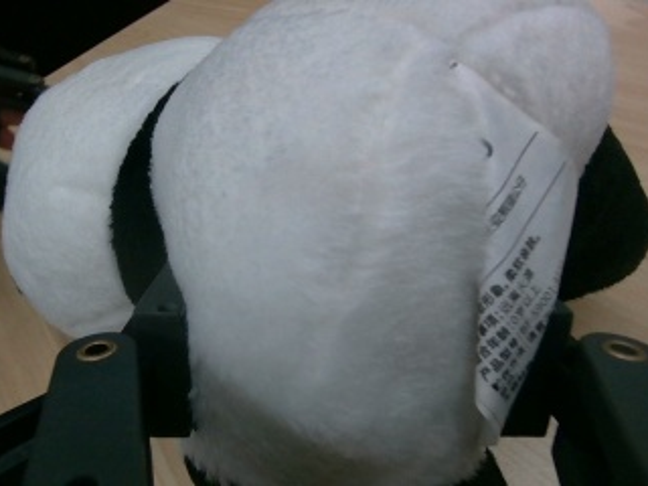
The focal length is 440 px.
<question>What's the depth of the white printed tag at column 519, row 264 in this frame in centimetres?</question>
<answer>6.4 cm</answer>
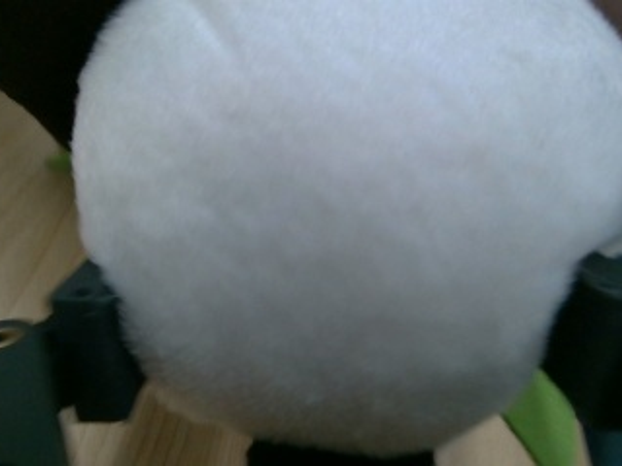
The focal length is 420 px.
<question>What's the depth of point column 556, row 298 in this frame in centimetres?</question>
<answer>6.5 cm</answer>
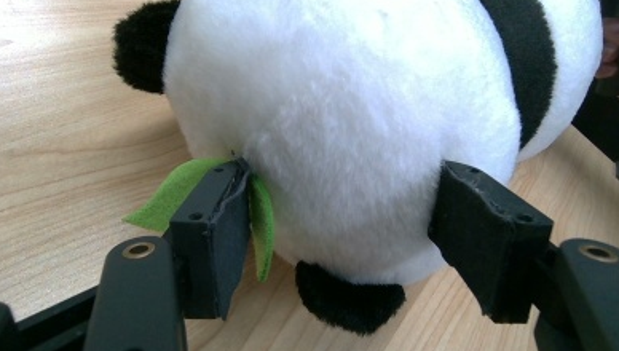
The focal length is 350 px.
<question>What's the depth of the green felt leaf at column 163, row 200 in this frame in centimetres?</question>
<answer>10.6 cm</answer>
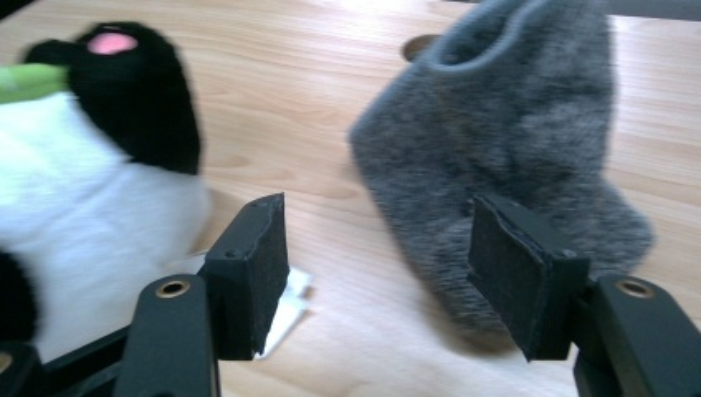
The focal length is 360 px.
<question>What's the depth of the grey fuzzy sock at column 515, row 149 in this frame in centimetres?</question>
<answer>14.7 cm</answer>
